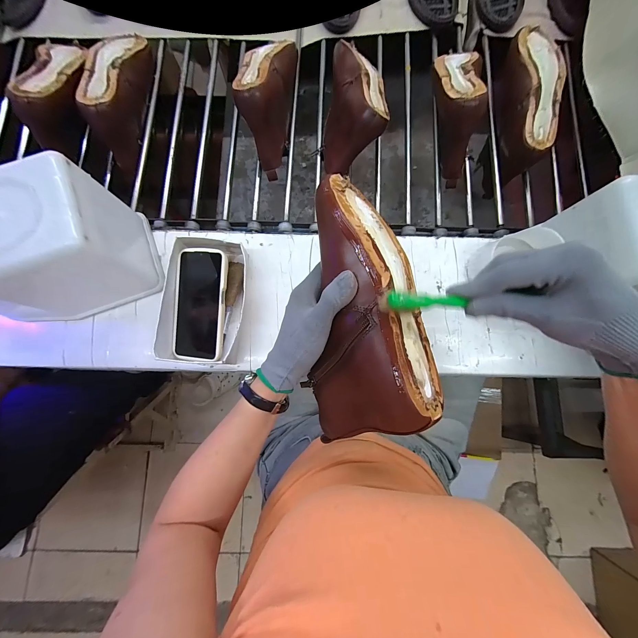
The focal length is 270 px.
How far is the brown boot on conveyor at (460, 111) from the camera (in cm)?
47.9
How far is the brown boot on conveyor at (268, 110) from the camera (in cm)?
48.7
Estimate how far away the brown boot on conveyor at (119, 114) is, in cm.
49.6
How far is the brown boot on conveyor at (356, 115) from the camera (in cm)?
48.9
